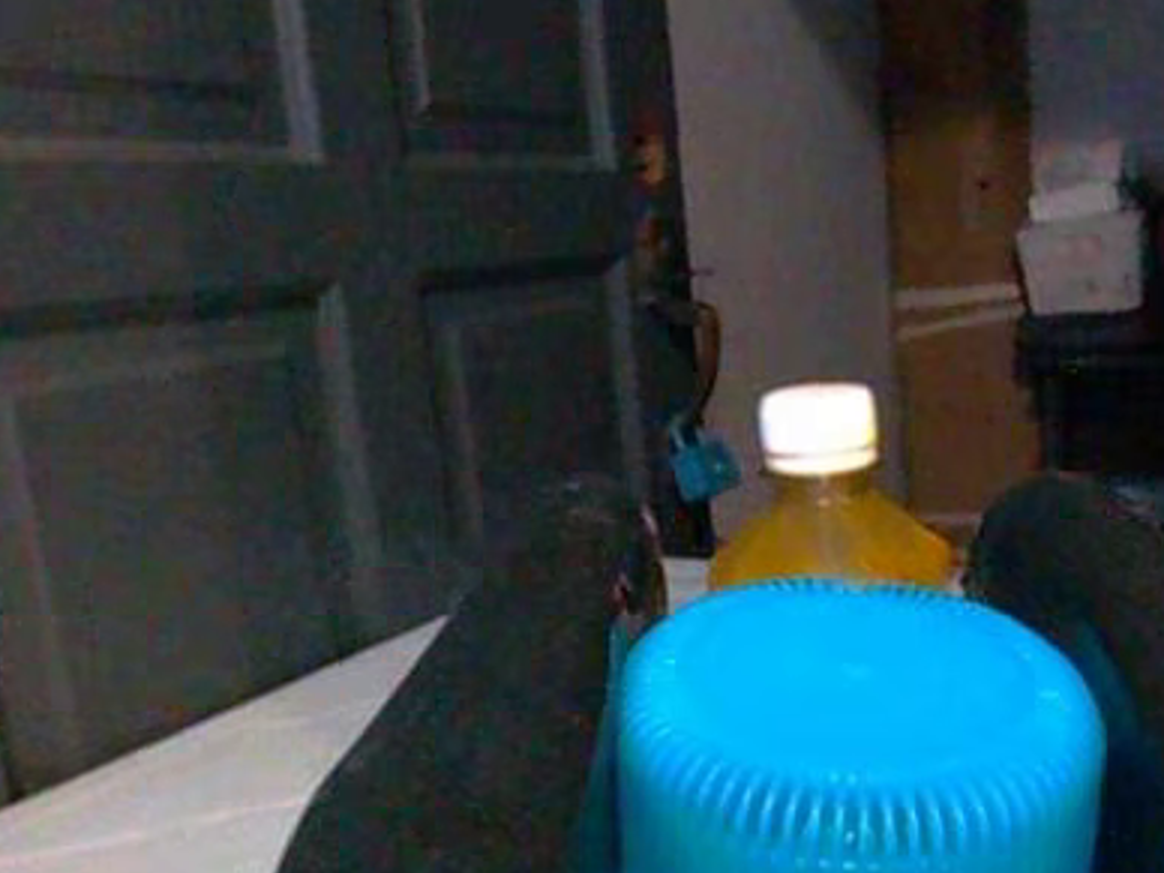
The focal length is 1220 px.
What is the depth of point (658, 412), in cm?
114.2
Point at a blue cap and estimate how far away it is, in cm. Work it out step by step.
Pixel: (859, 802)
Opposite edges: (619, 802), (1092, 838)
Apparent size = sqrt((1092 - 619)^2 + (838 - 802)^2) = 474 px
Actual size ≈ 2.6 cm
Distance from the camera = focal length * actual size / apparent size = 1220 * 2.6 / 474 = 6.7 cm
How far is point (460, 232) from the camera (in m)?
0.91
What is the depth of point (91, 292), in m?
0.64
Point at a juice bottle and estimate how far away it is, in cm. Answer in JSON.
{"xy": [820, 487], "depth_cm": 31.1}
